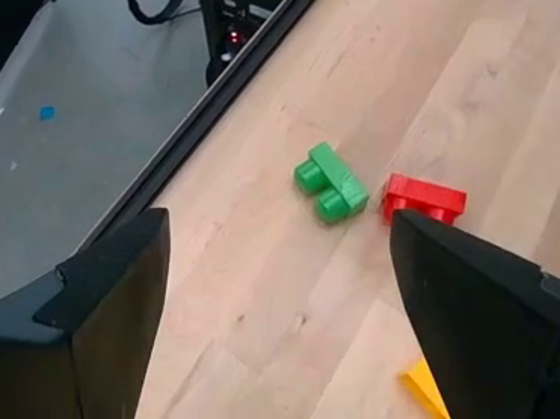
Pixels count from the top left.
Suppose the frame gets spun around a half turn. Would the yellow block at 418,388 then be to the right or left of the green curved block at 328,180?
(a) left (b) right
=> a
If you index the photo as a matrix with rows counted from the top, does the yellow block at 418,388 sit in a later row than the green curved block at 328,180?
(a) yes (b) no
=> a
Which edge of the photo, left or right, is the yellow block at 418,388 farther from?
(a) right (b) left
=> b
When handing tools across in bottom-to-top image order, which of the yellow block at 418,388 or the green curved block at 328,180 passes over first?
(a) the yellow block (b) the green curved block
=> a
